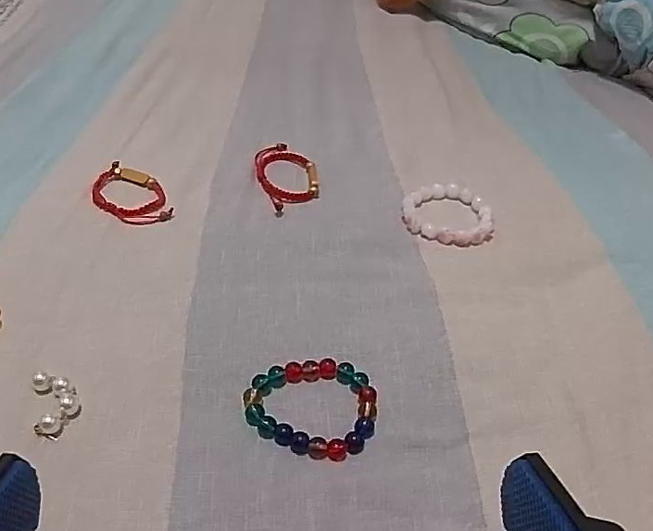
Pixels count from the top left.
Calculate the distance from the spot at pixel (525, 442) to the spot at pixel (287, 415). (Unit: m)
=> A straight line from the spot at pixel (525, 442) to the spot at pixel (287, 415) would be 0.125 m long.
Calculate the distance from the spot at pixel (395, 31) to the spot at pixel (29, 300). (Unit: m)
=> A straight line from the spot at pixel (395, 31) to the spot at pixel (29, 300) would be 0.681 m long.
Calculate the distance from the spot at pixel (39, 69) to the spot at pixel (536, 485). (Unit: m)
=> A straight line from the spot at pixel (39, 69) to the spot at pixel (536, 485) would be 0.783 m long.
